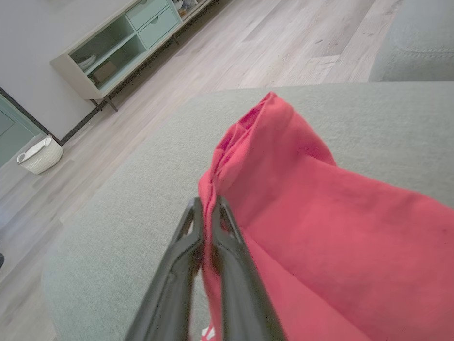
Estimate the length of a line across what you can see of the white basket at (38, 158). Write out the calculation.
Real span ≈ 30.8 cm
Opposite edges: (24, 168), (59, 145)
Span in the image = √((59 - 24)² + (168 - 145)²) = 42 px
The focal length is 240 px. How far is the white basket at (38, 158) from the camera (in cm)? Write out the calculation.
Distance = focal length · real span / span in the image = 240 · 30.8 / 42 = 176.0 cm
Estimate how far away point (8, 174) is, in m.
2.220
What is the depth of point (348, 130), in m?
0.253
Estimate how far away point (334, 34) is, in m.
1.127
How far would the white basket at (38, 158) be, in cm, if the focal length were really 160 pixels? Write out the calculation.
Distance = focal length · real span / span in the image = 160 · 30.8 / 42 = 117.3 cm
